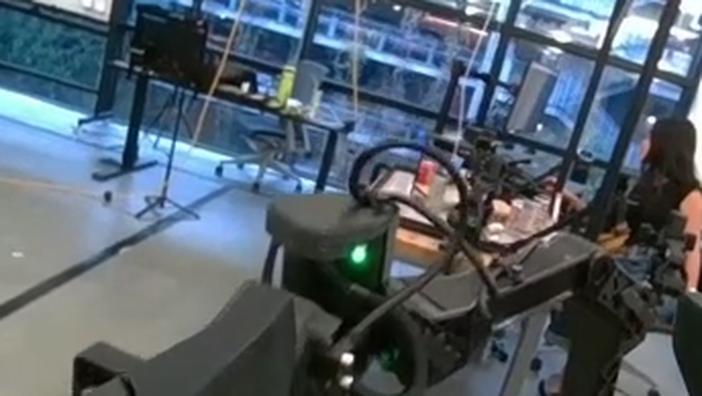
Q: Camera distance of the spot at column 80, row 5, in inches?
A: Around 157.2 in.
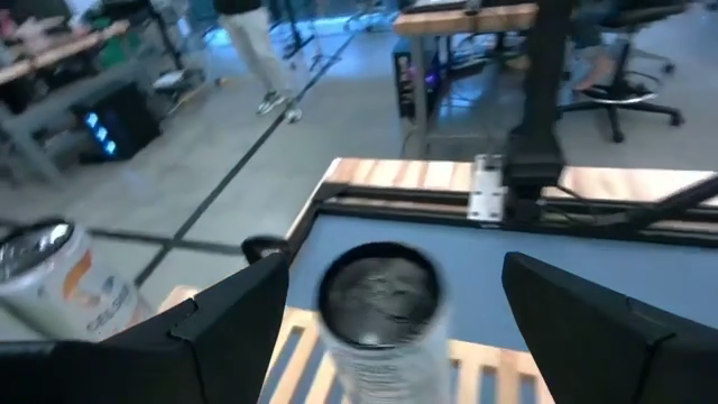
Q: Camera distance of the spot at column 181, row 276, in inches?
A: Around 71.4 in.
